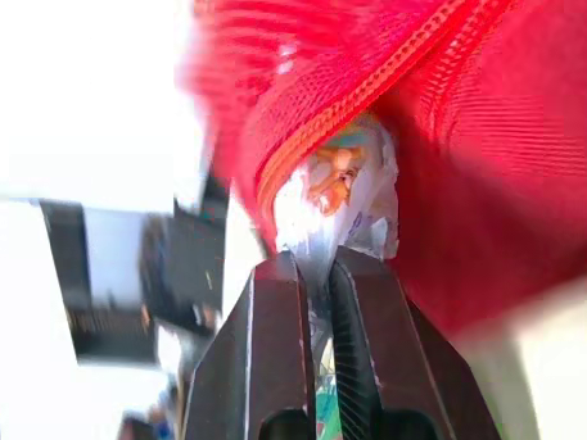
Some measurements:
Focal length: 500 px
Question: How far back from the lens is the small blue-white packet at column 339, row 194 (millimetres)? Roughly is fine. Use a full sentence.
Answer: Relative to the camera, the small blue-white packet at column 339, row 194 sits at a depth of 89 mm.

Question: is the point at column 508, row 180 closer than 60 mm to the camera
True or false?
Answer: false

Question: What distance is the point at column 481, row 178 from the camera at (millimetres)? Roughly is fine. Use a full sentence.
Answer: The distance between the lens and the point at column 481, row 178 is 98 mm.

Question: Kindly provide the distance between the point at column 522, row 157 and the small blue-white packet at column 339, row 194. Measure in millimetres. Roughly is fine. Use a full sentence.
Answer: Measured point to point, the point at column 522, row 157 and the small blue-white packet at column 339, row 194 are 32 mm apart.

